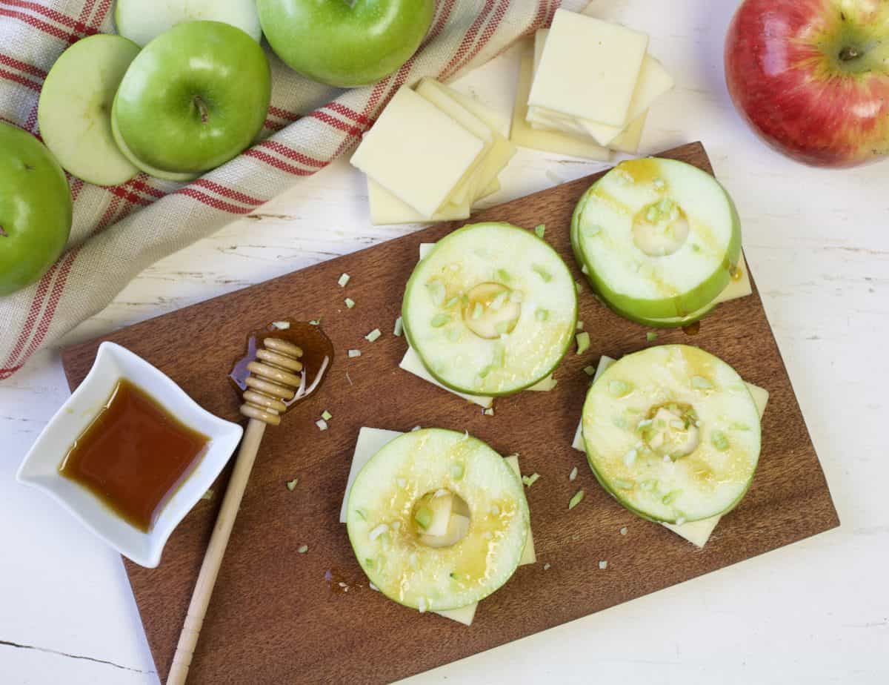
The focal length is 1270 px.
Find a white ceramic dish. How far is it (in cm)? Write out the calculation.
Location: (79, 421)
Opposite edges: (116, 344), (138, 563)
Size in the image = √((138 - 116)² + (563 - 344)²) = 220 px
True size ≈ 8.8 cm
Depth = focal length · true size / size in the image = 1270 · 8.8 / 220 = 50.8 cm
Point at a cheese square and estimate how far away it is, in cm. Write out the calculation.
Location: (417, 152)
Opposite edges: (374, 125), (461, 177)
Size in the image = √((461 - 374)² + (177 - 125)²) = 101 px
True size ≈ 4.3 cm
Depth = focal length · true size / size in the image = 1270 · 4.3 / 101 = 54.1 cm
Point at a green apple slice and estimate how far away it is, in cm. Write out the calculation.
Location: (410, 519)
Opposite edges: (361, 468), (513, 572)
Size in the image = √((513 - 361)² + (572 - 468)²) = 184 px
True size ≈ 7.5 cm
Depth = focal length · true size / size in the image = 1270 · 7.5 / 184 = 51.8 cm
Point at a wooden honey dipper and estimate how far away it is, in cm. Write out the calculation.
Location: (262, 412)
Opposite edges: (169, 684), (289, 342)
Size in the image = √((289 - 169)² + (684 - 342)²) = 362 px
True size ≈ 15.1 cm
Depth = focal length · true size / size in the image = 1270 · 15.1 / 362 = 53.0 cm
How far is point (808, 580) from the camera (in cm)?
56.5
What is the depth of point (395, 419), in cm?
54.8
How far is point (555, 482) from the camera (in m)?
0.548
